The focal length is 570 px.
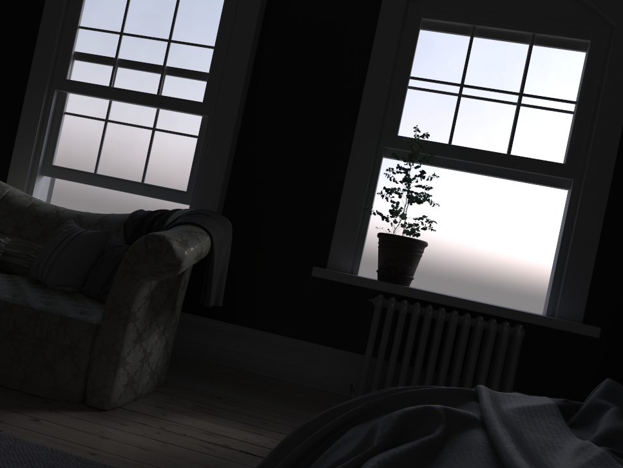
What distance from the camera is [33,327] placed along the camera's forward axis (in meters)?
2.97

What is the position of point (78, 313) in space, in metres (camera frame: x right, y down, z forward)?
(-1.25, 0.43, 3.05)

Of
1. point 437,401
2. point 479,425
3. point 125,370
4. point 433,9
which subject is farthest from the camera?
point 433,9

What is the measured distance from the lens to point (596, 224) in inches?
158

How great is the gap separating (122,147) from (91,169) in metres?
0.33

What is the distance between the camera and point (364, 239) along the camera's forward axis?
429 cm

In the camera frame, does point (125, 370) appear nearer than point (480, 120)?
Yes

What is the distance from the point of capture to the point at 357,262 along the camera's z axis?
4282 mm

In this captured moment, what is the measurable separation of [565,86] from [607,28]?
48cm

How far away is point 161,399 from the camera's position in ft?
10.7

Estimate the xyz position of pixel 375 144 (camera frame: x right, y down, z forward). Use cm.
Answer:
(48, -67, 429)

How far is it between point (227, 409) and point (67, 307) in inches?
42.6

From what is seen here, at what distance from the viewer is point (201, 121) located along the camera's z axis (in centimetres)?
461

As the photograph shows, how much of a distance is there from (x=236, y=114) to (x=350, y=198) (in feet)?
3.68

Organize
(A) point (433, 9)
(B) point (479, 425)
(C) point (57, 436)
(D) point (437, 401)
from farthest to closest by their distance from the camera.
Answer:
1. (A) point (433, 9)
2. (C) point (57, 436)
3. (D) point (437, 401)
4. (B) point (479, 425)

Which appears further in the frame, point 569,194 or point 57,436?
point 569,194

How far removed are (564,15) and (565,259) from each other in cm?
176

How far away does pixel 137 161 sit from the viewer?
4697mm

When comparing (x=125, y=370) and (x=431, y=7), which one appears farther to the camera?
(x=431, y=7)

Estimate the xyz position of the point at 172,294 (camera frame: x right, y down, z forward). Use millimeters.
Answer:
(-809, 351, 3308)

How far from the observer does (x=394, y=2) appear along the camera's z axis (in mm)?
4344

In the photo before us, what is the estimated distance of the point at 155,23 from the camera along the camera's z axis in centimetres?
469

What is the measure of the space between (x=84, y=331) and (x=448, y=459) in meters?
2.25
